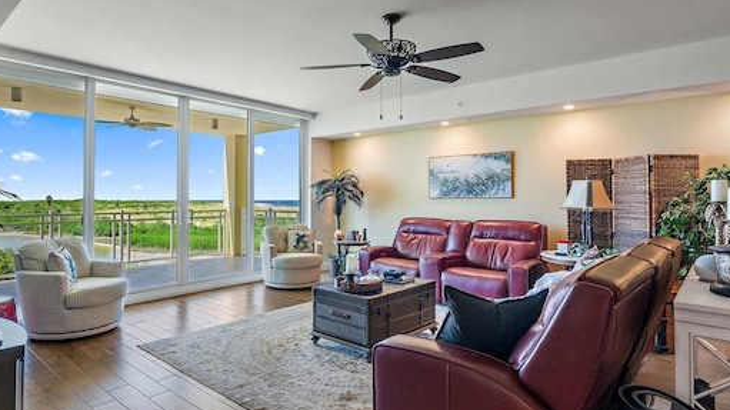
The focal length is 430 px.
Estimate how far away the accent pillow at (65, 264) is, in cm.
394.8
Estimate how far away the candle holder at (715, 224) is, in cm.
318.8
